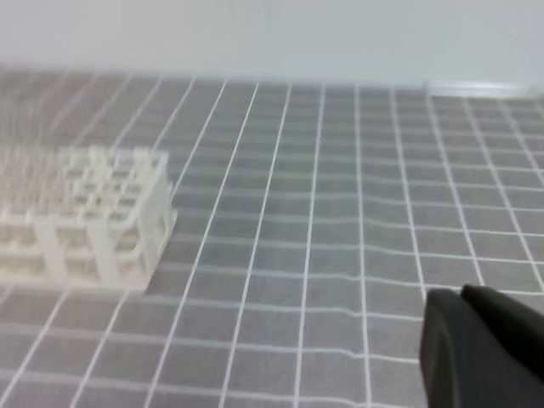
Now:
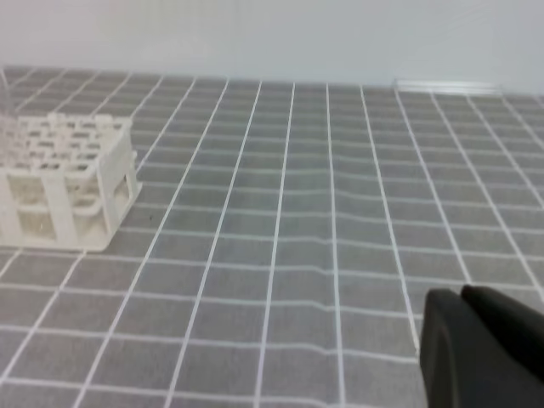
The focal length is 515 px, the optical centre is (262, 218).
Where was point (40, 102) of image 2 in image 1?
[74, 114]
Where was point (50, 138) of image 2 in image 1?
[92, 178]
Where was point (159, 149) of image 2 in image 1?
[191, 170]
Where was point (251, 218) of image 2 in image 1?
[282, 252]
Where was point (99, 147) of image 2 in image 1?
[138, 189]
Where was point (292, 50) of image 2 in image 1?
[321, 52]
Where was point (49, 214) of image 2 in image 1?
[94, 260]
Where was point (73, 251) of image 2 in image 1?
[116, 290]
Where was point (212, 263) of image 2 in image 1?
[246, 305]
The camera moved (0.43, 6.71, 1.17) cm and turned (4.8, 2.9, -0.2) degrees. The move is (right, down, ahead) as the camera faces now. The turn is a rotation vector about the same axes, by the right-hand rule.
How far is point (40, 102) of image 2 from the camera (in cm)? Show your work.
Match in image 1: (74, 114)
Lens distortion: small
Corrected for the turn = (74, 114) rotated by (-4.8, -2.9, 0.2) degrees = (47, 156)
Disparity in y = 156 - 102 = 54 px
Pixels from centre = 156 - 218 = -62 px
Depth = (focal length * move down - pixels from centre * move ahead) / disparity = (515 * 6.71 - (-62) * 1.17) / 54 = (3455.65 - (-72.54)) / 54 = 3528.19 / 54 = 65.3 cm
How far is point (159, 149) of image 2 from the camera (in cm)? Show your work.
Match in image 1: (191, 170)
Lens distortion: small
Corrected for the turn = (191, 170) rotated by (-4.8, -2.9, 0.2) degrees = (165, 213)
Disparity in y = 213 - 149 = 64 px
Pixels from centre = 213 - 218 = -5 px
Depth = (focal length * move down - pixels from centre * move ahead) / disparity = (515 * 6.71 - (-5) * 1.17) / 64 = (3455.65 - (-5.85)) / 64 = 3461.5 / 64 = 54.1 cm
